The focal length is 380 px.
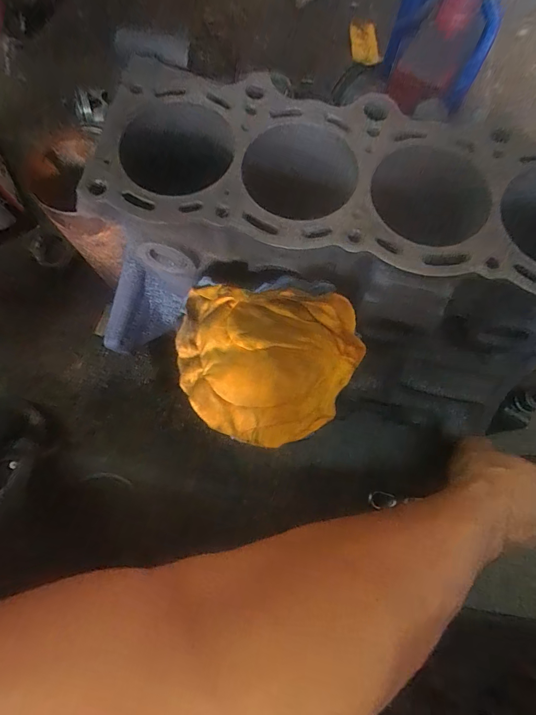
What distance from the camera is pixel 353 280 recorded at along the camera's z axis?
27.2cm

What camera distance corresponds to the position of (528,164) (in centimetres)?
28.0

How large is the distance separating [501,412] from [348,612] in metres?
0.357

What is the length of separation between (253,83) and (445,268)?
211 millimetres

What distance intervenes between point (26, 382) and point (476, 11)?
2.284 feet

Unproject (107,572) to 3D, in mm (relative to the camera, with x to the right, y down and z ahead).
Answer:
(-57, 76, 133)

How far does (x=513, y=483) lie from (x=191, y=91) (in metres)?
0.402

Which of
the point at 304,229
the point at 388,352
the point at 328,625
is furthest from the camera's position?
the point at 388,352

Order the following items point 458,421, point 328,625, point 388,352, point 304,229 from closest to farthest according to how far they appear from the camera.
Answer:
1. point 328,625
2. point 304,229
3. point 388,352
4. point 458,421

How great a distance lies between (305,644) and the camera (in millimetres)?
128

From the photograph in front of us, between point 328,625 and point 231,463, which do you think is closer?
point 328,625

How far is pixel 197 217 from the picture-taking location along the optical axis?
269 mm

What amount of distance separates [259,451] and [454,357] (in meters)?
0.260

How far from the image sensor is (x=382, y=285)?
0.267 meters

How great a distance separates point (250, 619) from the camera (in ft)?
0.439

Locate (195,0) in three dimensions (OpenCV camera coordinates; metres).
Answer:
(-0.139, -0.679, 0.716)

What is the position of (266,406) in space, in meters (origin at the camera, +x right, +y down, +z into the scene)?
(-0.001, 0.037, 0.288)

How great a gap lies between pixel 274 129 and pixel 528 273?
21.3 centimetres

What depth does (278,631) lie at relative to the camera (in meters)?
0.130

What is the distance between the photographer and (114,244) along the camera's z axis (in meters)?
0.416

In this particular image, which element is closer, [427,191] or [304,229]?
[304,229]

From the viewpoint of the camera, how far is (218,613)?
13.4 cm

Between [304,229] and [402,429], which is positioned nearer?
[304,229]
